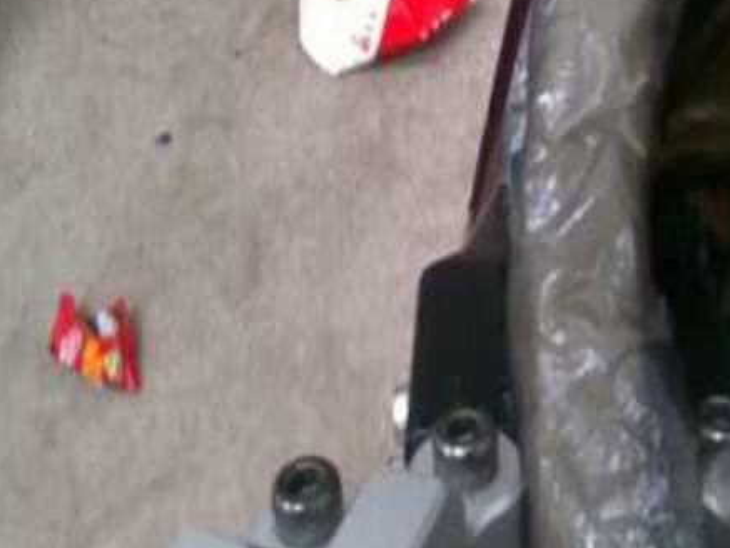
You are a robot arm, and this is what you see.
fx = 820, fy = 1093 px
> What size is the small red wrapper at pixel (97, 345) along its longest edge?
6.7cm
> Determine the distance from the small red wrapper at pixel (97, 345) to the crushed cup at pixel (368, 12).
28.9cm
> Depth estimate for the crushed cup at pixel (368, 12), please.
69.0cm
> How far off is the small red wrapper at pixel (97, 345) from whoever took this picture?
59.9cm
